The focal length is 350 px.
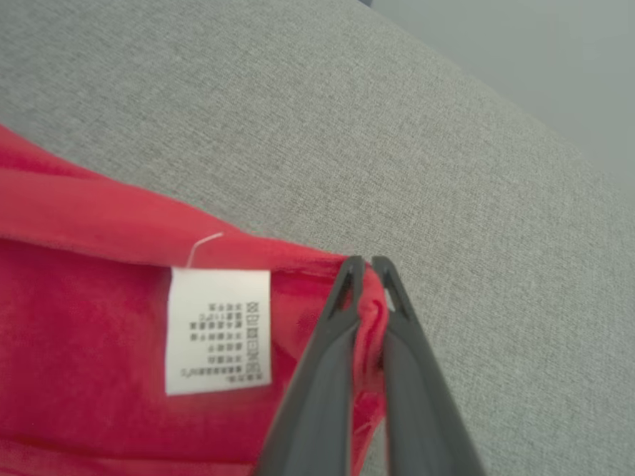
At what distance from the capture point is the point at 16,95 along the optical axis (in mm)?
142

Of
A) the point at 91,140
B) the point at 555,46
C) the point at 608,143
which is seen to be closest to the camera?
the point at 91,140

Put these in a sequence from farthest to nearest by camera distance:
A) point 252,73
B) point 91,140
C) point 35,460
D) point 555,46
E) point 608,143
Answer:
point 608,143 > point 555,46 > point 252,73 > point 91,140 > point 35,460

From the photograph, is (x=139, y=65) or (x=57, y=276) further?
(x=139, y=65)

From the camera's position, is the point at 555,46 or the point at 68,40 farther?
the point at 555,46

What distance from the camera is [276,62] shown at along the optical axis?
18.9 cm

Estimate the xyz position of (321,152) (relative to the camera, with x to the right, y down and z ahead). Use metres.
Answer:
(0.002, -0.042, 0.174)

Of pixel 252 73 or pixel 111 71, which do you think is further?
pixel 252 73

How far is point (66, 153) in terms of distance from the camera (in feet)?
0.46

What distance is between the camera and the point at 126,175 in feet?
0.47

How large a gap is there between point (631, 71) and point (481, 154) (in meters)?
0.39

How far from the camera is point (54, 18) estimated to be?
0.16 metres

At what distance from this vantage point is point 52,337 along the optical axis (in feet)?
0.37

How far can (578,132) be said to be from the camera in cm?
49.2

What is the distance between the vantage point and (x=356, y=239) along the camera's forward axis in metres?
0.16

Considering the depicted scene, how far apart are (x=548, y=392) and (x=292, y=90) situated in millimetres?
200

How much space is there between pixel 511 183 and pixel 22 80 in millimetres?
250

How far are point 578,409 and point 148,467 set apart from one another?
190 mm

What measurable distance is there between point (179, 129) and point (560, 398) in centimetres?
21.9

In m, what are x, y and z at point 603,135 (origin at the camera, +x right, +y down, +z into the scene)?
(0.427, -0.153, 0.479)

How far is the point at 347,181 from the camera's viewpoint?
172mm

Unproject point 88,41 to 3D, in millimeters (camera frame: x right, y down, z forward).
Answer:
(-100, -86, 160)

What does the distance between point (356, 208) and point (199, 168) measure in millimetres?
71
